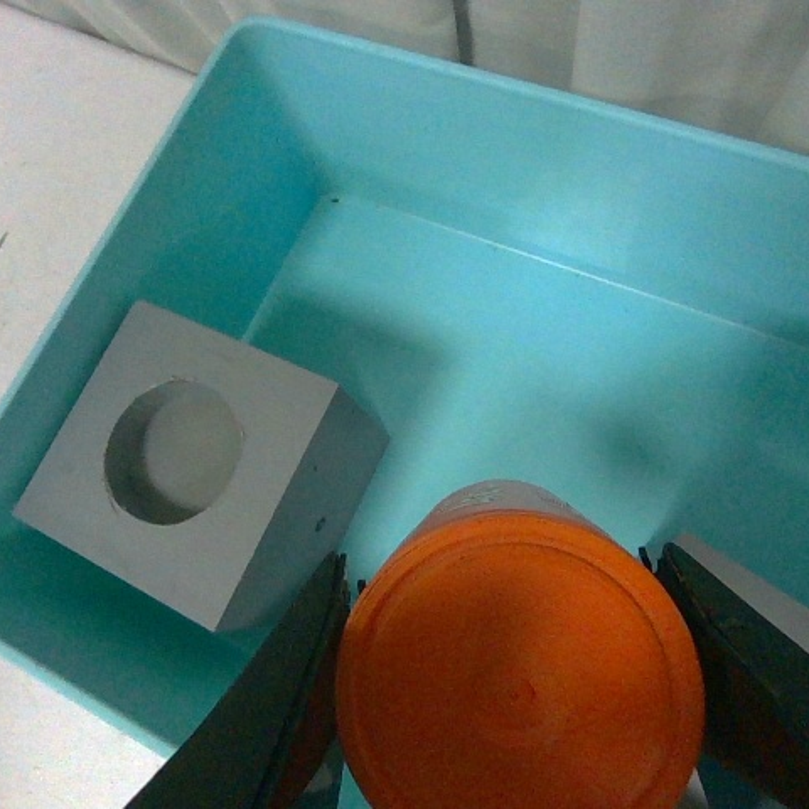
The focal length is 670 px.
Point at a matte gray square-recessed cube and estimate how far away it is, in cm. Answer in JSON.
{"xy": [208, 467], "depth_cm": 23.9}
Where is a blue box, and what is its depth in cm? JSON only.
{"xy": [680, 327], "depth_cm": 30.0}
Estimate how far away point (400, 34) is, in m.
0.251
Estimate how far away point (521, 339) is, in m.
0.311
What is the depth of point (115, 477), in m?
0.237
